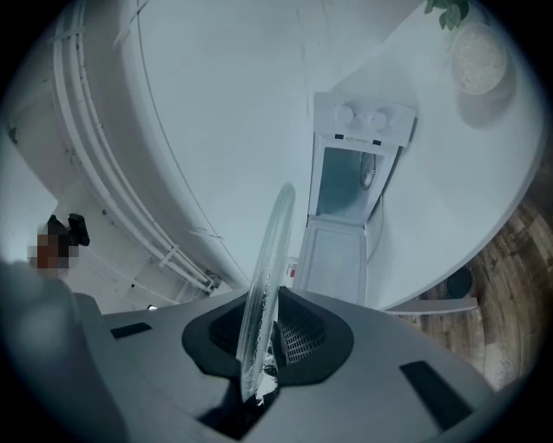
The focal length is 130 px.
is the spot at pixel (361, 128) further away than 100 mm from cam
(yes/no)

Yes.

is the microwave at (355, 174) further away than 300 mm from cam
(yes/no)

Yes.

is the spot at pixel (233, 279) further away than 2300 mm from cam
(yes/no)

Yes.

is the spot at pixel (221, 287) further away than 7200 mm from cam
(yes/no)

No.

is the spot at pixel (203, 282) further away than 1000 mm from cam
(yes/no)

Yes.

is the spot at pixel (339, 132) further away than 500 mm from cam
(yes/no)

No.

